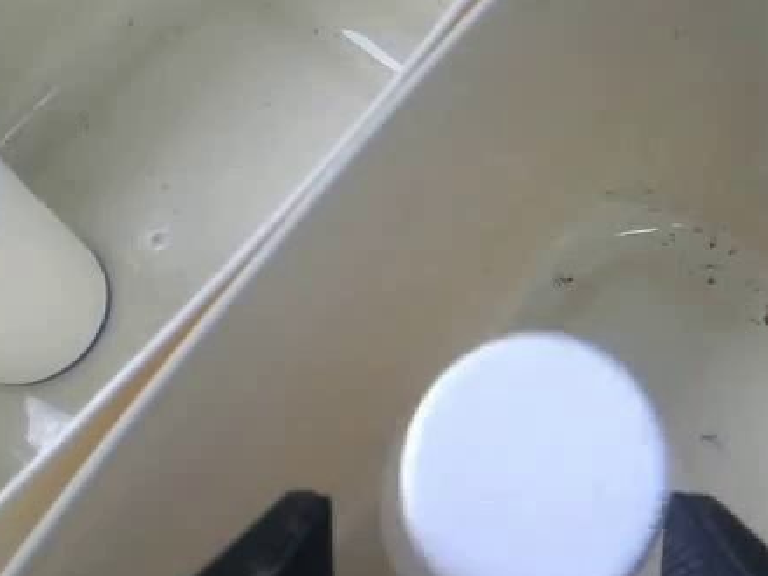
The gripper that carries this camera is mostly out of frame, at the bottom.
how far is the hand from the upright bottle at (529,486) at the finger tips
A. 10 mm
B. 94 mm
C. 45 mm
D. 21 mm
A.

